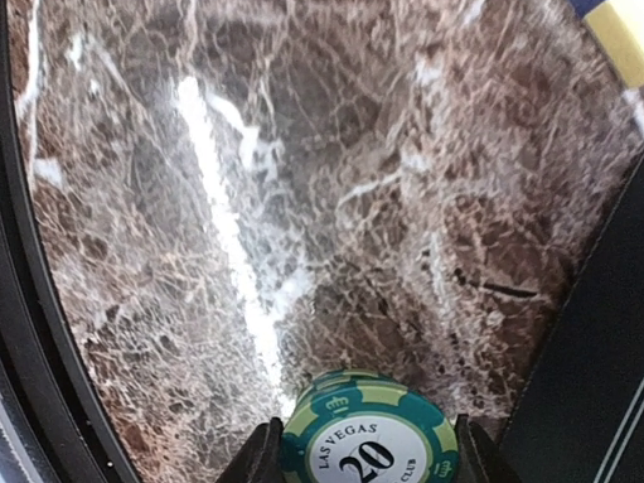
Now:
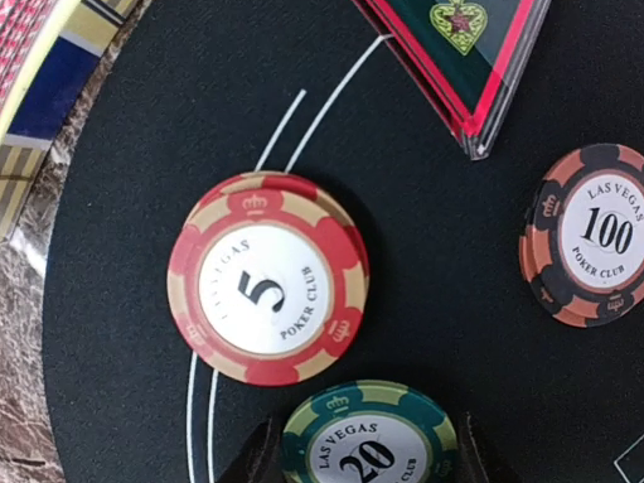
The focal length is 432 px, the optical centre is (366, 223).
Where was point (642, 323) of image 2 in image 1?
out of view
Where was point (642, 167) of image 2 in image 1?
out of view
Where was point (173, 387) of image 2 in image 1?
out of view
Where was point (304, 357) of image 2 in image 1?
out of view
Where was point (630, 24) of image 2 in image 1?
out of view
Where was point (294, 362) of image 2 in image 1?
out of view
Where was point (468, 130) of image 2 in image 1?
out of view
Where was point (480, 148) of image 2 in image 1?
out of view
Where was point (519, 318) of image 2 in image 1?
out of view
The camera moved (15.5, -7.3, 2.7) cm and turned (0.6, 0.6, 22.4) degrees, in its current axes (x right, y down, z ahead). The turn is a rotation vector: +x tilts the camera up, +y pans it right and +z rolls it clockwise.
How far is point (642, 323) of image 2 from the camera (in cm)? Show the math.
In image 1: out of view, so can't triangulate
Depth ≈ 9.6 cm
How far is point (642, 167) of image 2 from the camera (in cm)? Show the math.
In image 1: out of view, so can't triangulate
Depth ≈ 8.5 cm
